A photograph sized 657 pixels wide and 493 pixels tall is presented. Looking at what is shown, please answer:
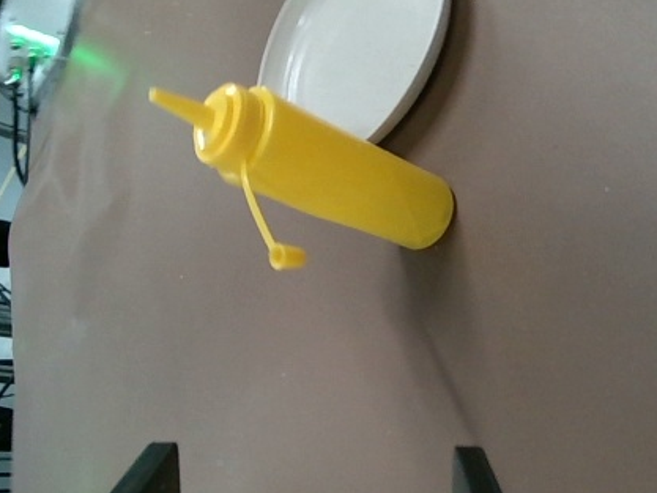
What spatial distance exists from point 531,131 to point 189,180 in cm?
38.8

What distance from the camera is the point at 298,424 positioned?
409 mm

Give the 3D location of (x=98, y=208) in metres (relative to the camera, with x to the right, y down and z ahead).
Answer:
(-0.297, -0.049, 0.803)

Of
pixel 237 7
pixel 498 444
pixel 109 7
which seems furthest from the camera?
pixel 109 7

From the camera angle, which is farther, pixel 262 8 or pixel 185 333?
pixel 262 8

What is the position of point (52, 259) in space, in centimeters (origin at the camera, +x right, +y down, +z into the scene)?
(-39.6, 1.8, 89.5)

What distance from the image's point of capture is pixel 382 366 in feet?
1.195

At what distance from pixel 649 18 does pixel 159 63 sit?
2.011 ft

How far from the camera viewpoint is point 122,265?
0.700m

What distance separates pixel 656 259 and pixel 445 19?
19.7cm

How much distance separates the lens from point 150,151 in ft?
2.354

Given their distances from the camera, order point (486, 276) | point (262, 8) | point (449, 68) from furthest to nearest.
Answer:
point (262, 8) > point (449, 68) > point (486, 276)

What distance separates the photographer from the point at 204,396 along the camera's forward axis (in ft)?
1.660

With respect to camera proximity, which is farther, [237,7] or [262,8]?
[237,7]

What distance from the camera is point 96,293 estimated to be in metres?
0.737

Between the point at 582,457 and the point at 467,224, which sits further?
the point at 467,224

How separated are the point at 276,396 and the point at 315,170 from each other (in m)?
0.207

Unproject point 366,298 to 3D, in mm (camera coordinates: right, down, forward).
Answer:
(24, 33, 389)

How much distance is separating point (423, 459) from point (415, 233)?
122 mm

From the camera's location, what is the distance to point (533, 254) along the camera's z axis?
305 millimetres

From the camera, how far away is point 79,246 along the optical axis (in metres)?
0.819

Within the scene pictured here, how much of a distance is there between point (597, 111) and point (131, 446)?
49.6 cm

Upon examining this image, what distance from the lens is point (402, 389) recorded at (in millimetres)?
348
